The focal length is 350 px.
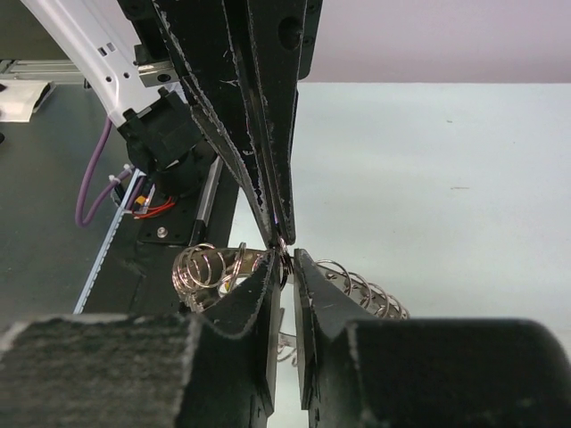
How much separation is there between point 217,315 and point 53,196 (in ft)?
1.839

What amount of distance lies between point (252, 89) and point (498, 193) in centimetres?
47.3

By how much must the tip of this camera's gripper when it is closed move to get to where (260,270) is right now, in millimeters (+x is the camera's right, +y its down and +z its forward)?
(-8, 1, -35)

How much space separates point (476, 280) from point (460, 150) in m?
0.218

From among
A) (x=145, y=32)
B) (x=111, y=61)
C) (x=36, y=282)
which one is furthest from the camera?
(x=36, y=282)

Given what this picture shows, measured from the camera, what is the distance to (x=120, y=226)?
1.571ft

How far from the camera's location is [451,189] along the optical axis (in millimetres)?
489

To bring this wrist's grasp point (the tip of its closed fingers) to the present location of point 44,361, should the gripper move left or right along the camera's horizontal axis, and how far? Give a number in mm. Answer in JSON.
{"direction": "left", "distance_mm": 22}

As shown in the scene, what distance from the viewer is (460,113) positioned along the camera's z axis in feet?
1.891

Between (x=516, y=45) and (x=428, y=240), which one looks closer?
(x=428, y=240)

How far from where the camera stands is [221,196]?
1.685 feet

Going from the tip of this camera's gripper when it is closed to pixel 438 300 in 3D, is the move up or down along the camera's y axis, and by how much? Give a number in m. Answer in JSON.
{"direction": "down", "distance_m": 0.081}

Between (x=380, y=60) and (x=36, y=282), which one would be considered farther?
(x=380, y=60)

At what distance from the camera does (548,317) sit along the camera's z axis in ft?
1.253

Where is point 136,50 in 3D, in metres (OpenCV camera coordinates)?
(-0.069, -0.075, 0.157)

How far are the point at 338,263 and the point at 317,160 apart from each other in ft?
0.583

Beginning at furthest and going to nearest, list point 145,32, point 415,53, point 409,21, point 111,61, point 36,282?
point 415,53 > point 409,21 > point 36,282 > point 111,61 > point 145,32

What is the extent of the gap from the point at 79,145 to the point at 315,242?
0.437 meters

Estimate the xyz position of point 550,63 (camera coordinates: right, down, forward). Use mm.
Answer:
(477, -279, 632)

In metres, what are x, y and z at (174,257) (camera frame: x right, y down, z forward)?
(-0.148, 0.053, 0.447)

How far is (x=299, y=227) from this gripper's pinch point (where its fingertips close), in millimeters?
318

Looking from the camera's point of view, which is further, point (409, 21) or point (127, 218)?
point (409, 21)

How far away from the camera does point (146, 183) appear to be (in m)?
0.527

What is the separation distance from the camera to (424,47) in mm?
629

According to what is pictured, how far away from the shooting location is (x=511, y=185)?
0.488 meters

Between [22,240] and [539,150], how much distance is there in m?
0.762

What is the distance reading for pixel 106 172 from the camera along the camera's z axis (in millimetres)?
547
